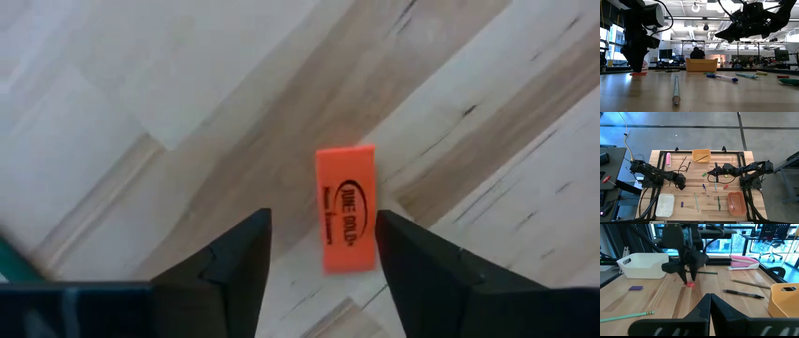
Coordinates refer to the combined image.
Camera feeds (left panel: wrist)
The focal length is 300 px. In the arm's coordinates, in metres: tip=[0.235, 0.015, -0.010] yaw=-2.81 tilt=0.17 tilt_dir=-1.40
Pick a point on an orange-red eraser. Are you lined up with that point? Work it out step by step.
Orange-red eraser: at (347, 209)
Spot straight below the gripper: (330, 224)
Offset right in the image ≈ 0.006 m
Offset up in the image ≈ 0.005 m
Image right, in the arm's axes = (cos(yaw), sin(yaw)) = (cos(-2.81), sin(-2.81)) = (-0.946, -0.326)
Image up, in the arm's axes = (-sin(yaw), cos(yaw)) = (0.326, -0.946)
Move = offset right × image right + offset up × image up = 0.006 × (-0.946, -0.326) + 0.005 × (0.326, -0.946) = (-0.004, -0.007) m
Target = tip + move = (0.235, 0.015) + (-0.004, -0.007) = (0.231, 0.008) m
Length of the move = √((-0.004)² + (-0.007)²) = 0.008 m
Lined up (within 0.02 m)? 0.008 < 0.02, so yes
